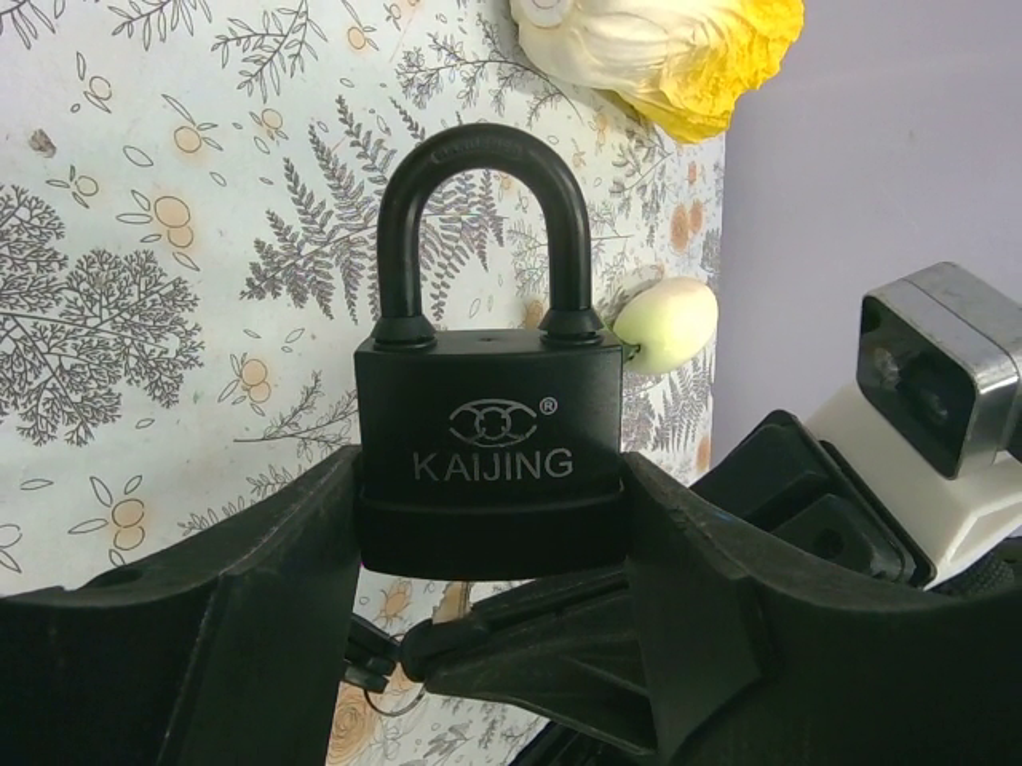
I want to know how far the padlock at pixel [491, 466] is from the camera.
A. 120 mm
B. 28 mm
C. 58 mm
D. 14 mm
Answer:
A.
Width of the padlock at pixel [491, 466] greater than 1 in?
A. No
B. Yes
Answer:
B.
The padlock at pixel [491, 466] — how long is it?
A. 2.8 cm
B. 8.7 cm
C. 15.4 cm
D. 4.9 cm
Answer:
B.
